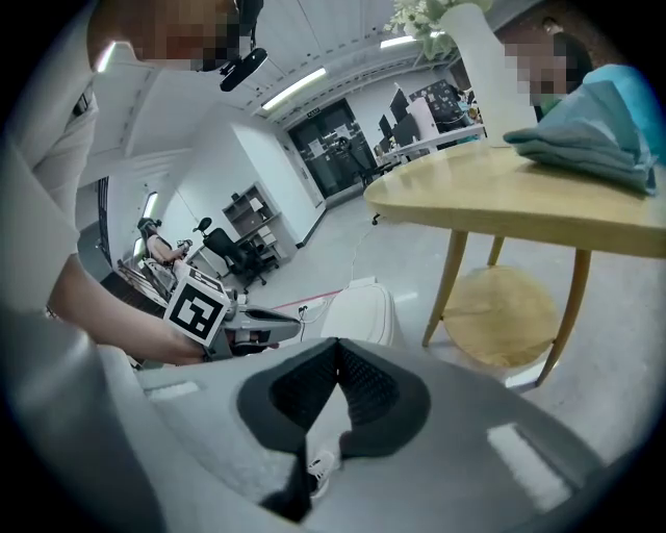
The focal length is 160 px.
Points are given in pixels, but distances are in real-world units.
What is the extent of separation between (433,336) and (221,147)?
345.1 centimetres

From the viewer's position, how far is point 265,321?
0.701 ft

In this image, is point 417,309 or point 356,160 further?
point 356,160

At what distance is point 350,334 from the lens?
0.401m

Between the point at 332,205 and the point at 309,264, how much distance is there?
3.161 m

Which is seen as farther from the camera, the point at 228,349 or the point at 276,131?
the point at 276,131

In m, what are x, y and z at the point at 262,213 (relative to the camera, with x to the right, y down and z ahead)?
(-1.170, -0.746, 2.278)

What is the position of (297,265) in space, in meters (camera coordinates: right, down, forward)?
(-0.553, 0.062, 2.123)

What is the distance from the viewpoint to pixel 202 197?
2.343 metres

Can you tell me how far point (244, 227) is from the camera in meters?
2.561

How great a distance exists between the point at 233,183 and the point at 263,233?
108.2cm

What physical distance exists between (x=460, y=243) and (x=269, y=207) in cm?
253.9

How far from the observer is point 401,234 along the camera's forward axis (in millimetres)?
1497

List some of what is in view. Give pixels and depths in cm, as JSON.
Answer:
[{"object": "bin", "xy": [360, 312], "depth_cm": 44.8}]

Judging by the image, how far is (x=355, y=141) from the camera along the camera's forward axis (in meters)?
3.762

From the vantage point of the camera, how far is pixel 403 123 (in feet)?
3.767

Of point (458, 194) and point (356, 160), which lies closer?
point (458, 194)

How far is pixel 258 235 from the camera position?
92.87 inches
